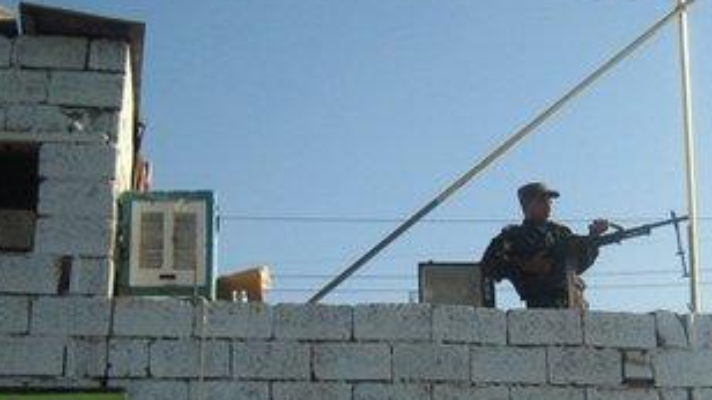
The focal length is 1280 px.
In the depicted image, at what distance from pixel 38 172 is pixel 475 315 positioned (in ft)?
10.1

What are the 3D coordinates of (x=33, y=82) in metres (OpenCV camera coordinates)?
(-2.15, -0.78, 8.75)

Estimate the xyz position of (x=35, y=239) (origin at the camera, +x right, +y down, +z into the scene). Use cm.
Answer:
(-206, 26, 837)

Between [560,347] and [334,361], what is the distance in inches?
60.2

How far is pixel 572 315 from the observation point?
861cm

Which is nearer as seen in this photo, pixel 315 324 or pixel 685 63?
pixel 315 324

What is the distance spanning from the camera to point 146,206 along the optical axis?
8554 millimetres

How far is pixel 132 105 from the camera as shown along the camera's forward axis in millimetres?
9687

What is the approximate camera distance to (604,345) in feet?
28.0

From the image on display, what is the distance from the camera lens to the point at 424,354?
8363 mm

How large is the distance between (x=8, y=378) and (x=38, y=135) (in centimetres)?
164

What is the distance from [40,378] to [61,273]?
69cm

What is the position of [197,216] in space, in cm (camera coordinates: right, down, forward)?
(-105, 11, 856)

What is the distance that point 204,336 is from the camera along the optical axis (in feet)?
26.9

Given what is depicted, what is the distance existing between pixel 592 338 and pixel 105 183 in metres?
3.40

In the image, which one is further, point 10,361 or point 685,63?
point 685,63

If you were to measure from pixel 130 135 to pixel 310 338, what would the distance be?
7.78 feet

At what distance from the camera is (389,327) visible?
8.38 meters

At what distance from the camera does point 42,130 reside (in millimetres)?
8617

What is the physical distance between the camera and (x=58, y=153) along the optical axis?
8.59m
